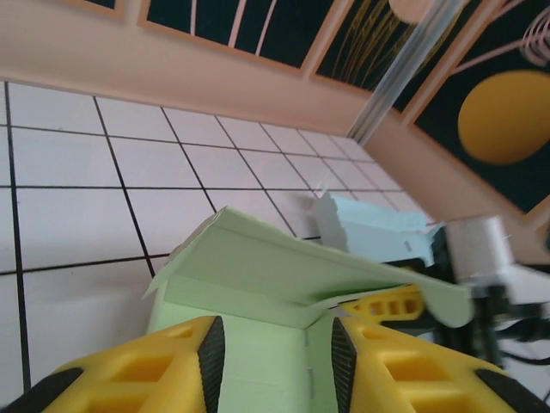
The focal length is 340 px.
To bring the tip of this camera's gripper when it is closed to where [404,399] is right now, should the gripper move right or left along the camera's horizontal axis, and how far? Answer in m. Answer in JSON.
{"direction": "right", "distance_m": 0.020}

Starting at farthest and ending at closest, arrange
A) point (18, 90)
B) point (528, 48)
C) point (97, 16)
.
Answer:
point (528, 48) → point (97, 16) → point (18, 90)

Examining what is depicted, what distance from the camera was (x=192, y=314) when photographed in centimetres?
29.4

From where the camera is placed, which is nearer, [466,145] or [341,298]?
[341,298]

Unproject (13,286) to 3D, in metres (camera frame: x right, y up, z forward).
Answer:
(-0.196, -0.059, 0.253)

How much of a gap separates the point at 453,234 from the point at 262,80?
540 millimetres

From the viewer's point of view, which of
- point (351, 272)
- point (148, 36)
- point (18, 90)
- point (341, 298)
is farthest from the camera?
point (148, 36)

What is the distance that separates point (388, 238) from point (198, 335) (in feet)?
1.643

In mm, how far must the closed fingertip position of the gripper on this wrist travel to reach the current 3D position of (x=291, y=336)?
247

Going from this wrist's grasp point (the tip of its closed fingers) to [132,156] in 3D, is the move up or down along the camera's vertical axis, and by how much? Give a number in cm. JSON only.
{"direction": "up", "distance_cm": 10.0}

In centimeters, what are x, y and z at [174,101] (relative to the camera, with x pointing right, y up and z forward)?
(-17.2, 18.7, 59.2)

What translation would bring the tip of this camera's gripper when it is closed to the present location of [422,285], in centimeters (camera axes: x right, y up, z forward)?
(9.6, -1.6, 12.7)

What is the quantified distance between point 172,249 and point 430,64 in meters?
0.729

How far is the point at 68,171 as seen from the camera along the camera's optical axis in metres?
0.361

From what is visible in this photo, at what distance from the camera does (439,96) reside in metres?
0.758

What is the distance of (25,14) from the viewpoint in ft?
1.373

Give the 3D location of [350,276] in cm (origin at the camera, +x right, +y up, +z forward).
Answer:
(5.1, -4.5, 22.7)

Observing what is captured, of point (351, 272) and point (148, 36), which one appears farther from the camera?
point (148, 36)

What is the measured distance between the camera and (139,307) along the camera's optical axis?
11.25 inches

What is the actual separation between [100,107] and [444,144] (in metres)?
0.681

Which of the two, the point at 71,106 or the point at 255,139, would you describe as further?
the point at 255,139

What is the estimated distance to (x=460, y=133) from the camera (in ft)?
2.374

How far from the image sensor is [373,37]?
2.350 feet

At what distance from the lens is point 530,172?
62.6 cm

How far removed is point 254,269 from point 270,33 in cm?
50.7

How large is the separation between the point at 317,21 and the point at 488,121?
39.7 cm

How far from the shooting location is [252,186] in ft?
1.636
